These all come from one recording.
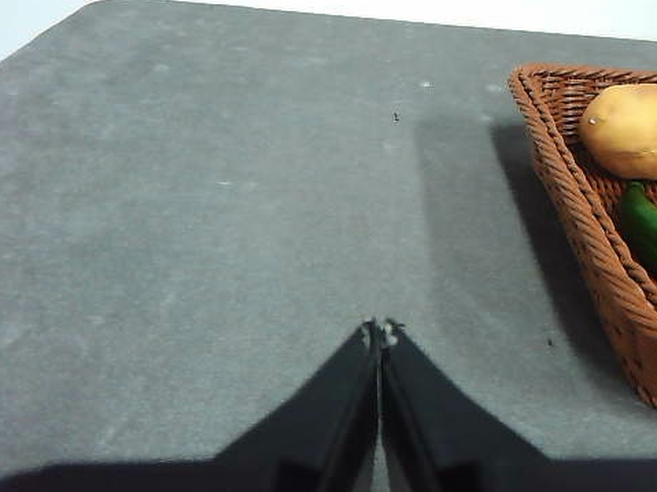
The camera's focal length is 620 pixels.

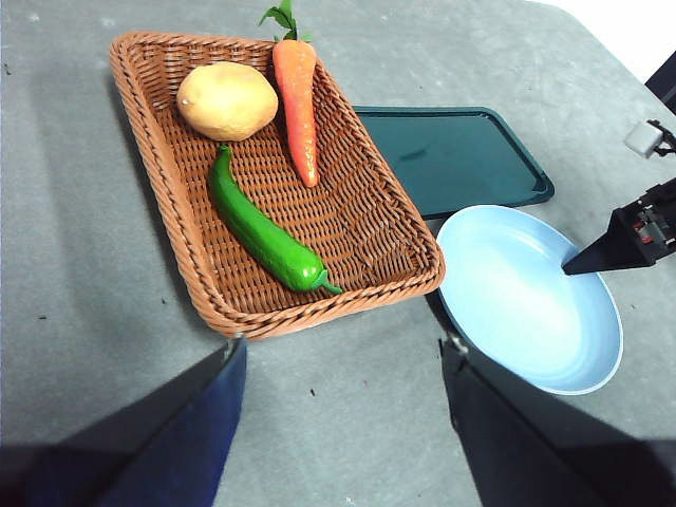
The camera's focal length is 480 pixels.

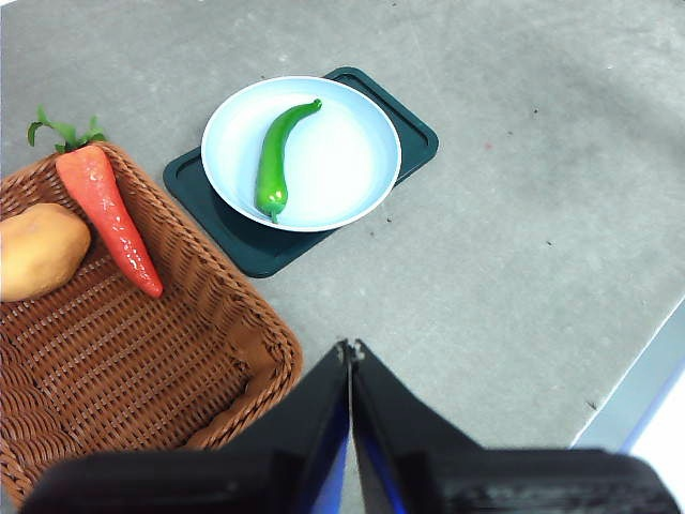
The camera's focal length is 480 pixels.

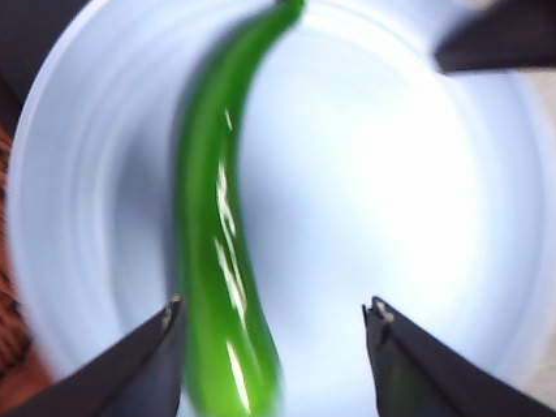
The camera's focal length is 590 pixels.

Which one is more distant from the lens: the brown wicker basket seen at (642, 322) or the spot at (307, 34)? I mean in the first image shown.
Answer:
the spot at (307, 34)
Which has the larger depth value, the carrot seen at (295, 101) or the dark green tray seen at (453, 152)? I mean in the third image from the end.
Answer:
the dark green tray
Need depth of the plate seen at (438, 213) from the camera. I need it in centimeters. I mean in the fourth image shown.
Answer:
around 29.4 centimetres
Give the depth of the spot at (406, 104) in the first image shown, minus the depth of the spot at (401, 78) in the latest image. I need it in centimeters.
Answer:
22.6 centimetres
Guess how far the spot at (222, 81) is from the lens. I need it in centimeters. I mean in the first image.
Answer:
around 53.0 centimetres
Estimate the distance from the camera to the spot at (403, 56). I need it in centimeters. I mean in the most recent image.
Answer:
around 28.4 centimetres
